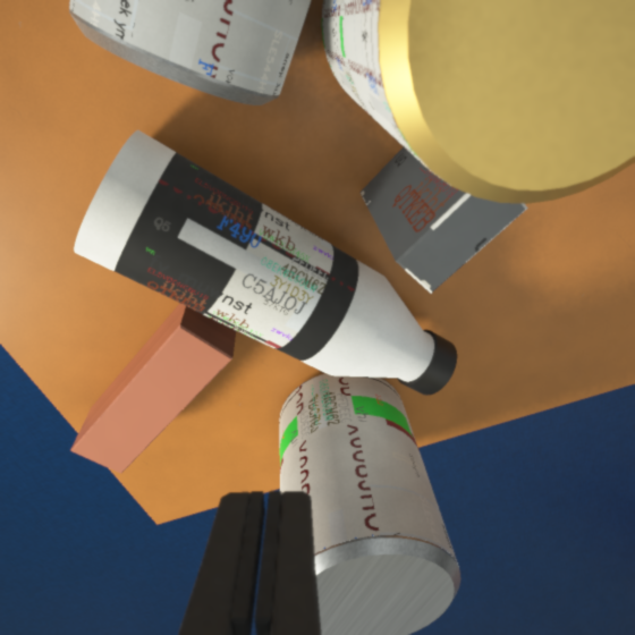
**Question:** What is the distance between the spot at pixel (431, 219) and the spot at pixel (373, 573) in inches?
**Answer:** 5.2

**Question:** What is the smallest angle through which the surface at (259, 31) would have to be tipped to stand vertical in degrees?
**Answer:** 50

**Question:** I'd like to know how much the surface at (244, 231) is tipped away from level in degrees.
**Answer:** 48

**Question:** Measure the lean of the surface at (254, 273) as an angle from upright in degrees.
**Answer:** 69

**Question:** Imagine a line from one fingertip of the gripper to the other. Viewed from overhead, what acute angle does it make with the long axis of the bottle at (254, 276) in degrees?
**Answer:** 34

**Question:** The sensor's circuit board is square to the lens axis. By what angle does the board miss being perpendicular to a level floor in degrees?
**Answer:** 58

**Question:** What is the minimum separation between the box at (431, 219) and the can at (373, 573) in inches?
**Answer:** 3.4

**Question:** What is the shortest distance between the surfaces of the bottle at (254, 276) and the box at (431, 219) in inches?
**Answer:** 0.7

